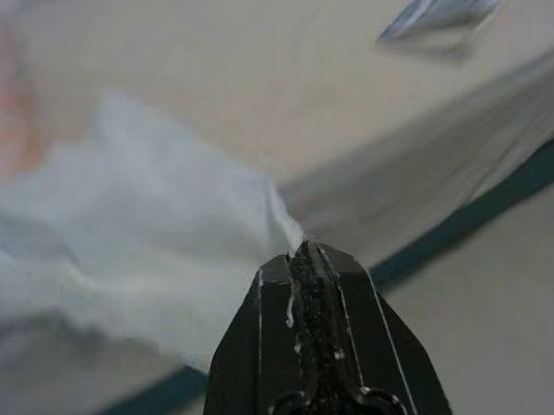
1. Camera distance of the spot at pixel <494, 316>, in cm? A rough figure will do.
Around 81 cm
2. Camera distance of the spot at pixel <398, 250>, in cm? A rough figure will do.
Around 71 cm
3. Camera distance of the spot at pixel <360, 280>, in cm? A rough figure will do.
Around 8 cm
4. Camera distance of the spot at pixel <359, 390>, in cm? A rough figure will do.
Around 6 cm
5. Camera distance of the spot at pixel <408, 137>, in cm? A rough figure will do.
Around 56 cm
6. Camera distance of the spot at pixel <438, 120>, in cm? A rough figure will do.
Around 57 cm
